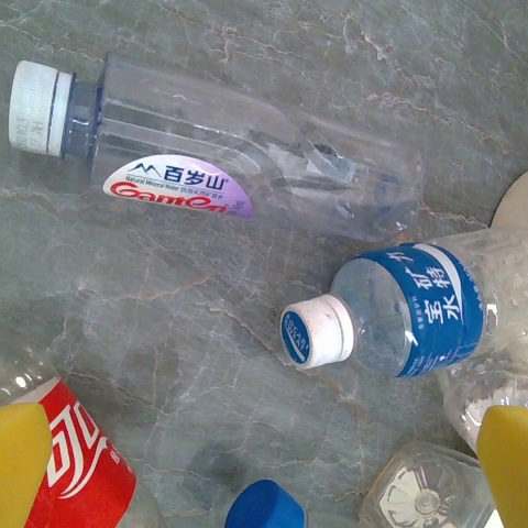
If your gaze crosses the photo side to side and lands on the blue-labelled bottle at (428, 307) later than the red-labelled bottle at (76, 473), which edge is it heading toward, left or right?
right
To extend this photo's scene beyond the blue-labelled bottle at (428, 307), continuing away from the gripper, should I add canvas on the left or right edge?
right
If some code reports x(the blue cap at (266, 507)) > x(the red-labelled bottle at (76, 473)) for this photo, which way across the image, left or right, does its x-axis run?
right
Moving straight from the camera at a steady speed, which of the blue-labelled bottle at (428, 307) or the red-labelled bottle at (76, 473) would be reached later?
the blue-labelled bottle
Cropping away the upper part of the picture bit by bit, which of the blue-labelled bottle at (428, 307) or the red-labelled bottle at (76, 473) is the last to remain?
the red-labelled bottle
